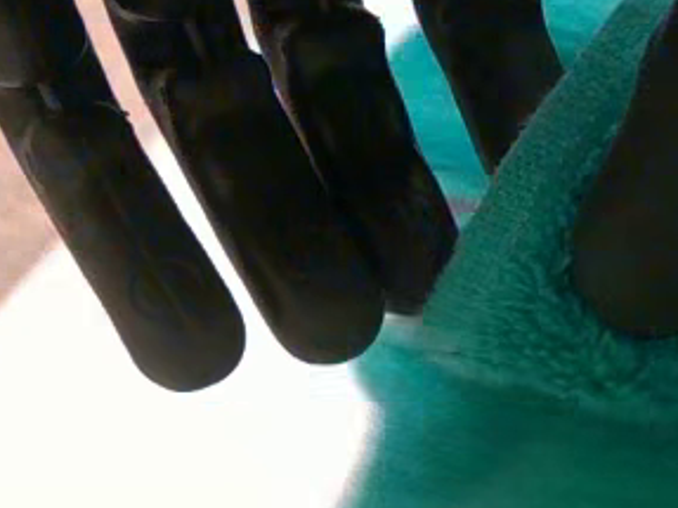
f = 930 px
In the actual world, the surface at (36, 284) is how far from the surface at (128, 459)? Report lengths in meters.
roughly 0.311 meters
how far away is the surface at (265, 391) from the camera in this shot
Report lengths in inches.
roughly 10.8 inches
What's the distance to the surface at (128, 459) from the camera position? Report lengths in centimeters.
roughly 30.4 centimeters
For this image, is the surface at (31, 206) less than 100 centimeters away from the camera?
yes
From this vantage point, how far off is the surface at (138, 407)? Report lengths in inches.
roughly 13.1 inches
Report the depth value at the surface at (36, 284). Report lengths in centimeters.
roughly 58.9 centimeters
